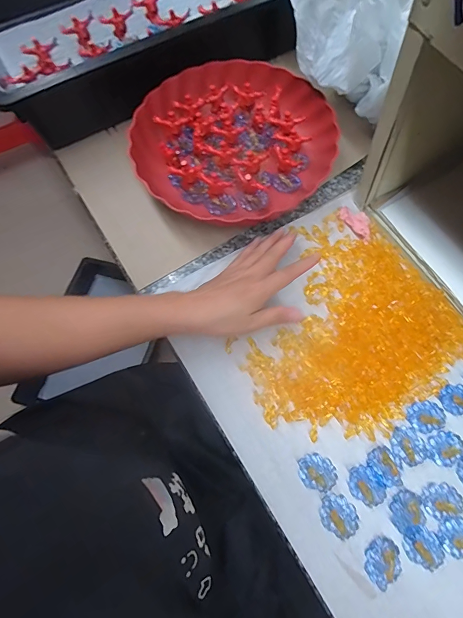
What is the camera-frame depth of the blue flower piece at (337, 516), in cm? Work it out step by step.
Opposite edges: (340, 494), (340, 539)
Physical size across the view ≈ 4.1 cm
Apparent size = 539 − 494 = 45 px
Focal length ≈ 370 px
Depth = focal length × physical size ÷ apparent size = 370 × 4.1 ÷ 45 = 33.7 cm
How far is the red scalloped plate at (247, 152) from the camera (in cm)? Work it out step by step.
Opposite edges: (129, 139), (339, 139)
Physical size across the view ≈ 26.5 cm
Apparent size = 339 − 129 = 210 px
Depth = focal length × physical size ÷ apparent size = 370 × 26.5 ÷ 210 = 46.7 cm
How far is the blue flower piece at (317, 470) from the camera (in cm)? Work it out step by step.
Opposite edges: (298, 473), (337, 473)
Physical size across the view ≈ 3.7 cm
Apparent size = 337 − 298 = 39 px
Depth = focal length × physical size ÷ apparent size = 370 × 3.7 ÷ 39 = 35.1 cm
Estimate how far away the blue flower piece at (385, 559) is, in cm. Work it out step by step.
Opposite edges: (381, 535), (381, 591)
Physical size across the view ≈ 4.9 cm
Apparent size = 591 − 535 = 56 px
Depth = focal length × physical size ÷ apparent size = 370 × 4.9 ÷ 56 = 32.4 cm
